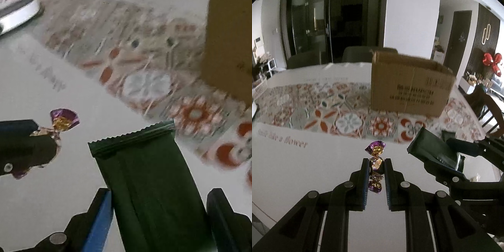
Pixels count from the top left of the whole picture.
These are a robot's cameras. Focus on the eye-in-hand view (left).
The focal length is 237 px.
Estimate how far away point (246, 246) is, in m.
0.069
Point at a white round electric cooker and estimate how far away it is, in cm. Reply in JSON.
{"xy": [3, 16], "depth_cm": 47.9}
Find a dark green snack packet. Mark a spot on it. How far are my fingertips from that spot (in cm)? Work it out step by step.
Where the fingertips would meet: at (162, 195), depth ≈ 12.9 cm
Dark green snack packet: at (153, 192), depth ≈ 11.0 cm
Forward = object depth − fingertip depth = 11.0 − 12.9 = -1.9 cm
Right of the fingertips ≈ -0.4 cm
Down from the fingertips ≈ -0.7 cm
Distance = √(forward² + right² + down²) = √((-1.9)² + (-0.4)² + (-0.7)²) = 2.1 cm
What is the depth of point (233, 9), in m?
0.232
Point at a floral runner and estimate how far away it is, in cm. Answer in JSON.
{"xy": [157, 81], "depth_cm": 34.8}
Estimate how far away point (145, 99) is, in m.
0.320
